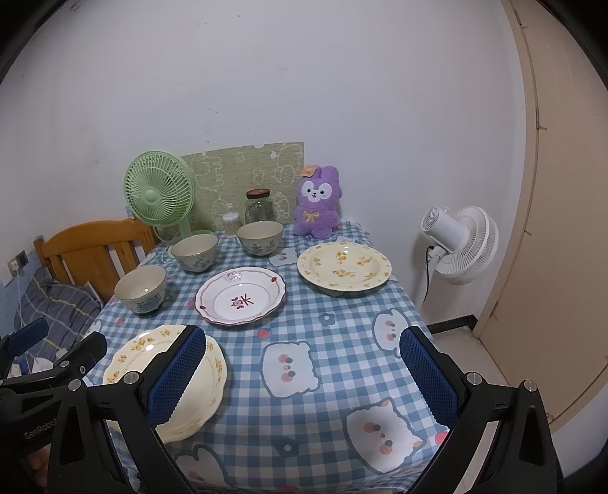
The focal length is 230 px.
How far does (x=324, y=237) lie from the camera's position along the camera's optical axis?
0.678 meters

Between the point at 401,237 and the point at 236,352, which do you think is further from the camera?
the point at 401,237

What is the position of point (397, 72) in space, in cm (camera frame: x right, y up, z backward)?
(30.8, 61.3, -52.7)

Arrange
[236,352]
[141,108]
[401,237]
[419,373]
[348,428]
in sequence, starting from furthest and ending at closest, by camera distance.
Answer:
1. [401,237]
2. [141,108]
3. [236,352]
4. [348,428]
5. [419,373]

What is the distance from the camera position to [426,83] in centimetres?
54.0

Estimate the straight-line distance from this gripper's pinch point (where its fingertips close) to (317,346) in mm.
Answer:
239

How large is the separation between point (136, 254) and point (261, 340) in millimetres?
751

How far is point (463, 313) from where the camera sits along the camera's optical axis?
113.2 cm

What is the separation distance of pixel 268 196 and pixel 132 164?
40.2 centimetres

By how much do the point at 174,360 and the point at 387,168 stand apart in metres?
0.798

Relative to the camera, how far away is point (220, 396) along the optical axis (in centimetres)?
23.5

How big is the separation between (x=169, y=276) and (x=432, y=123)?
0.957 metres

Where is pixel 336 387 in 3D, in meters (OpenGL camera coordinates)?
(0.046, -0.170, -0.281)

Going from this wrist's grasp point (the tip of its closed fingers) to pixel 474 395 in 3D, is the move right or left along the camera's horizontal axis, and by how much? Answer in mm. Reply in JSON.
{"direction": "right", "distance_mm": 57}

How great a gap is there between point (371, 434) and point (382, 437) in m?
0.014

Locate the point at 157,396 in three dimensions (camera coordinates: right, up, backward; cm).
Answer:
(-5.1, -4.8, -6.1)

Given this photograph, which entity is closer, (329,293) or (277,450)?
(277,450)

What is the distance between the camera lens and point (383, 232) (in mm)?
830

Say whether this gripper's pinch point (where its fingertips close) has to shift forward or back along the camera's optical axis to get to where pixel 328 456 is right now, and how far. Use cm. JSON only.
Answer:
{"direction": "forward", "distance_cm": 6.6}

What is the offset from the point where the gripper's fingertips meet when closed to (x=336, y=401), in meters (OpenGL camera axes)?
(0.044, -0.145, -0.132)

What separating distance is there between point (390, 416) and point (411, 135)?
2.595 feet

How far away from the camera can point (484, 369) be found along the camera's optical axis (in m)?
0.889

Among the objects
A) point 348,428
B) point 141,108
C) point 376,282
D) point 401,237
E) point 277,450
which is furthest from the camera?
point 401,237

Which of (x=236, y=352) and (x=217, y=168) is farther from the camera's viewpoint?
(x=217, y=168)

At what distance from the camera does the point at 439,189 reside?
0.752 metres

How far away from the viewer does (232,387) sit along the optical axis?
0.283 m

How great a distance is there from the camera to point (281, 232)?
22.66 inches
